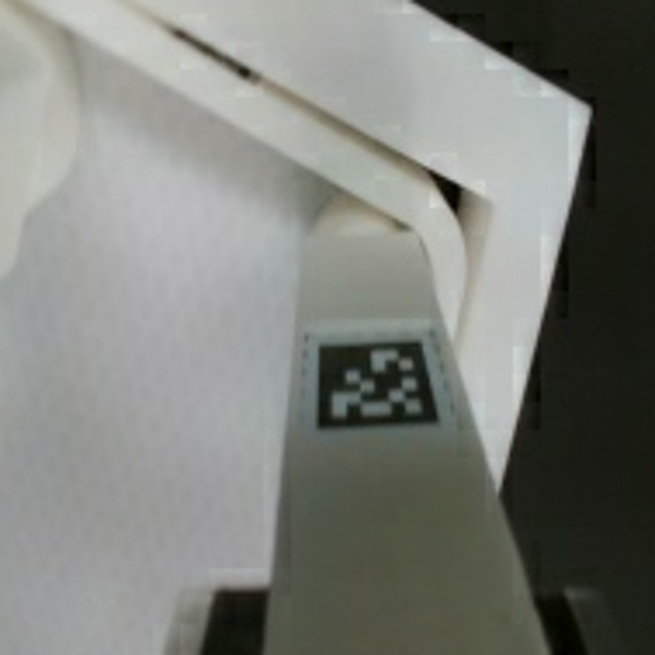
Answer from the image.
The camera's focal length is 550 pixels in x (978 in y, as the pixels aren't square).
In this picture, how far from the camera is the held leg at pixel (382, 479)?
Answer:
Looks like 2.8 inches.
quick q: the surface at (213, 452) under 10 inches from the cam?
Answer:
yes
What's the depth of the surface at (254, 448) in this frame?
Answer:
It's 7.3 inches away.
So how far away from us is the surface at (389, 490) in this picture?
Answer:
2.8 inches, roughly.
